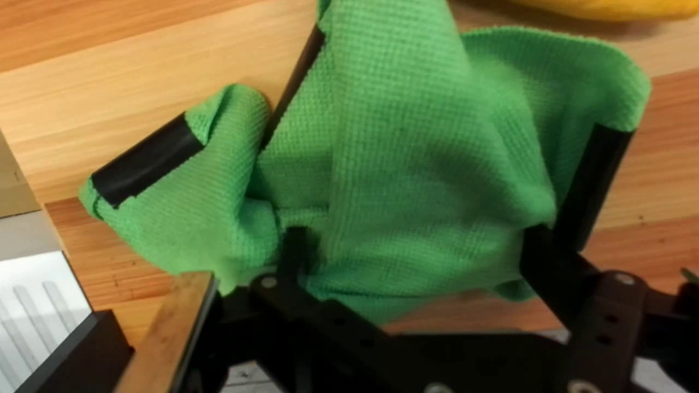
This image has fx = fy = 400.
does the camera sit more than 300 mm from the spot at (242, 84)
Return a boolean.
False
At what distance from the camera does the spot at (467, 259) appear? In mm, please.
153 mm.
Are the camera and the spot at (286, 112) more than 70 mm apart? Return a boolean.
True
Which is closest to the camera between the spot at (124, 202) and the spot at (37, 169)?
The spot at (124, 202).
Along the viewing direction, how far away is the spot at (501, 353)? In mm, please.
88 mm.
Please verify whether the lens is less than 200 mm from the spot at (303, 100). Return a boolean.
True
